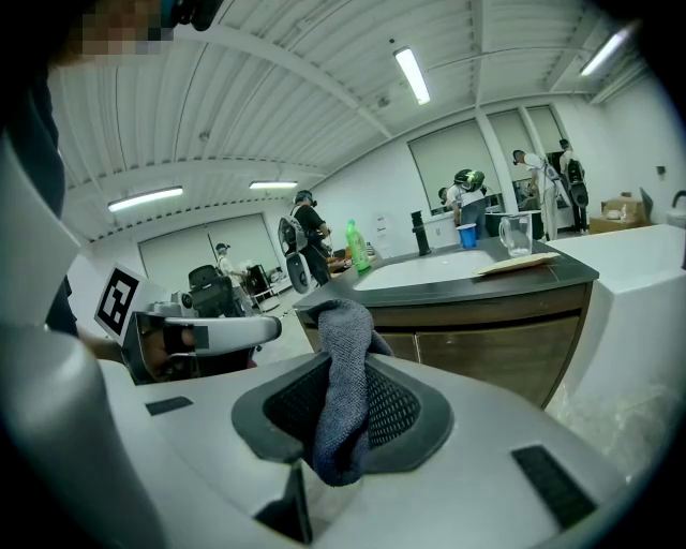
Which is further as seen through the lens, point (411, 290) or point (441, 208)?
point (441, 208)

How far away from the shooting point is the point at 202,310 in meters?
1.336

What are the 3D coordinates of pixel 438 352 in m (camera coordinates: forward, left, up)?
(0.327, -0.223, -0.184)

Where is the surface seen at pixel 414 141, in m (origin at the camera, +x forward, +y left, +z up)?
(2.806, -1.542, 2.897)

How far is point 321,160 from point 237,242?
3010mm

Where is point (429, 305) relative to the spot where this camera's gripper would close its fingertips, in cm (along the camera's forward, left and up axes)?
(19.7, -18.0, -1.1)

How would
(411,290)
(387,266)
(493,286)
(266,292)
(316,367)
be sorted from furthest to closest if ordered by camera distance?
1. (266,292)
2. (387,266)
3. (411,290)
4. (493,286)
5. (316,367)

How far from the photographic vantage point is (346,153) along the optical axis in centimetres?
345.6

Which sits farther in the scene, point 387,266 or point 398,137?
point 398,137

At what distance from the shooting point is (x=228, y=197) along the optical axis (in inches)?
130.97

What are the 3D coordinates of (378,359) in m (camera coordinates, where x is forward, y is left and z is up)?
(0.090, -0.021, -0.052)

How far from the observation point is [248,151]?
2134 millimetres

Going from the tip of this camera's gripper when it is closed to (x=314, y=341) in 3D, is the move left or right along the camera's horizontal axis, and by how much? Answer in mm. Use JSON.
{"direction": "left", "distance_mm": 98}

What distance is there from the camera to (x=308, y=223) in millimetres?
1670

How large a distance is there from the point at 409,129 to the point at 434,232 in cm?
224.9

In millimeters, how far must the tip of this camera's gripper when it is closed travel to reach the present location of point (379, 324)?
299

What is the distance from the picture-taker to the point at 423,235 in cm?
61.9

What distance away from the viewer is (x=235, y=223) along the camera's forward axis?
3.832 m

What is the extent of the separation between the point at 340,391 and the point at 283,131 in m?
3.178

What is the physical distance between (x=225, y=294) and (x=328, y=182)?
3892mm

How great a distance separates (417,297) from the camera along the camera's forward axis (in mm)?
321

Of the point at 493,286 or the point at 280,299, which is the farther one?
the point at 280,299

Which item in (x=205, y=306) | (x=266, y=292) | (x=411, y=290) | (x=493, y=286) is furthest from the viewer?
(x=266, y=292)

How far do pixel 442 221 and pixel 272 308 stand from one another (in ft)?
12.589

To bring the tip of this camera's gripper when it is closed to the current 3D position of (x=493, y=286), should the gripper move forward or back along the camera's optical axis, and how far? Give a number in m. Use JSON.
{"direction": "forward", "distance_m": 0.134}

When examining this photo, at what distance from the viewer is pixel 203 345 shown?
0.327 ft

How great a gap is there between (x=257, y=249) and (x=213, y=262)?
49.53 inches
